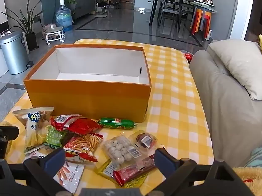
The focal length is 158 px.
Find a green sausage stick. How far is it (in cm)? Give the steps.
Position in the image: (117, 123)
Endpoints: (97, 122), (135, 125)
Apparent size = sqrt((135 - 97)^2 + (125 - 122)^2) = 38 px
Real size ≈ 9.0 cm
Distance = focal length * real size / apparent size = 158 * 9.0 / 38 = 37.4 cm
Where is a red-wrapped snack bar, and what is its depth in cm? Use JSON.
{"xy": [134, 171], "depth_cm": 27.2}
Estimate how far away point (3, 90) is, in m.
1.166
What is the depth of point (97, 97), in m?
0.344
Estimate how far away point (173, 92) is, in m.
0.481
